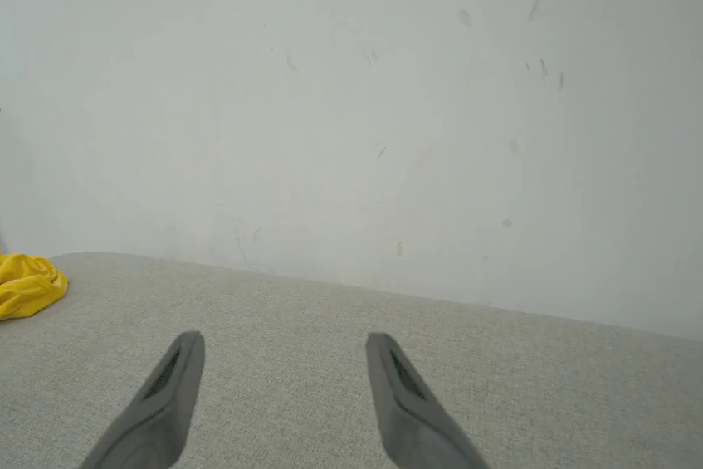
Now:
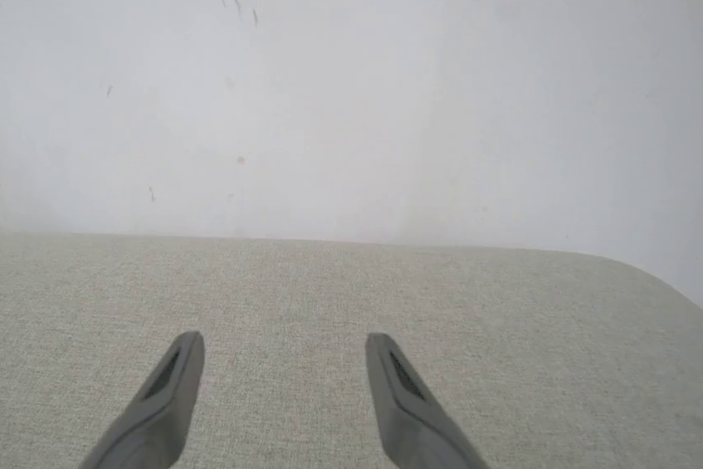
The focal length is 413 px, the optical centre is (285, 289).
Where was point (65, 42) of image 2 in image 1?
[349, 106]
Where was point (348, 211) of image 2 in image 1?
[632, 290]
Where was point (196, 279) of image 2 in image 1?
[500, 366]
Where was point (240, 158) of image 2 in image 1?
[507, 222]
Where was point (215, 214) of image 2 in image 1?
[463, 275]
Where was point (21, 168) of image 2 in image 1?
[281, 216]
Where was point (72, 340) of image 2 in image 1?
hidden
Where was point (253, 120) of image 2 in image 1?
[533, 184]
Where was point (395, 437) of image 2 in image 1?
on the gripper
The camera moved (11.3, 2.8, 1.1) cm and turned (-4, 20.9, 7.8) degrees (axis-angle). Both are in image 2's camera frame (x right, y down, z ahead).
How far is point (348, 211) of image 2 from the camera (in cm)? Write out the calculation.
In image 1: (632, 290)
Lens distortion: too large to triangulate
Depth ≈ 53.5 cm
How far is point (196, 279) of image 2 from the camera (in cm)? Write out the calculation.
In image 1: (500, 366)
Lens distortion: small
With the camera's turn undone = (500, 366) rotated by (4, -20.9, -7.8) degrees = (338, 313)
Shift in x = 338 − 196 = 142 px
Pixels from centre = 338 − 285 = 53 px
Depth = (focal length × move right − pixels from centre × move ahead) / shift = (413 × 11.3 − 53 × 1.1) / 142 = (4666.9 − 58.3) / 142 = 4608.6 / 142 = 32.5 cm
